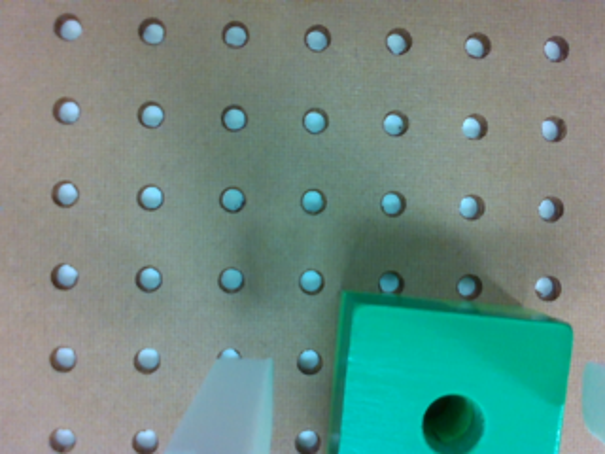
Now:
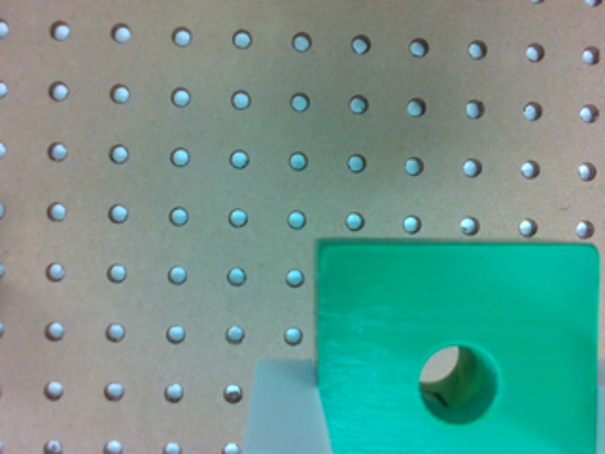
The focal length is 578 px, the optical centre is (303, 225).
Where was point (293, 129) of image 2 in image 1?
[307, 158]
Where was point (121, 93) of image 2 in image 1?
[69, 110]
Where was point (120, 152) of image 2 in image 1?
[67, 192]
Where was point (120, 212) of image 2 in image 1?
[67, 274]
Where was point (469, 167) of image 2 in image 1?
[547, 208]
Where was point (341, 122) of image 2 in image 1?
[372, 147]
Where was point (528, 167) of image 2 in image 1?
out of view
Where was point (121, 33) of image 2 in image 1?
[69, 26]
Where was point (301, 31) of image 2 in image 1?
[317, 23]
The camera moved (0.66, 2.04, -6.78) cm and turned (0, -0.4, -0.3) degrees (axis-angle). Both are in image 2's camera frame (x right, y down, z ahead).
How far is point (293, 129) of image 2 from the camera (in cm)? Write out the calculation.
Same point in image 1: (307, 158)
Lens distortion: small
Without the rotation = (307, 158) rotated by (0, 0.4, 0.3) degrees = (311, 158)
Disparity in y = 158 − 129 = 29 px
Pixels from centre = 158 − 225 = -67 px
Depth = (focal length × move down − pixels from centre × move ahead) / disparity = (578 × 2.04 − (-67) × (-6.78)) / 29 = (1179.12 − 454.26) / 29 = 724.86 / 29 = 25.0 cm
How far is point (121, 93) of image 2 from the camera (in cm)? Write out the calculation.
Same point in image 1: (69, 110)
Lens distortion: small
Without the rotation = (69, 110) rotated by (0, 0.4, 0.3) degrees = (74, 109)
Disparity in x = 74 − 121 = -47 px
Pixels from centre = 74 − 303 = -229 px
Depth = (focal length × move right − pixels from centre × move ahead) / disparity = (578 × 0.66 − (-229) × (-6.78)) / (-47) = (381.48 − 1552.62) / (-47) = -1171.14 / (-47) = 24.9 cm
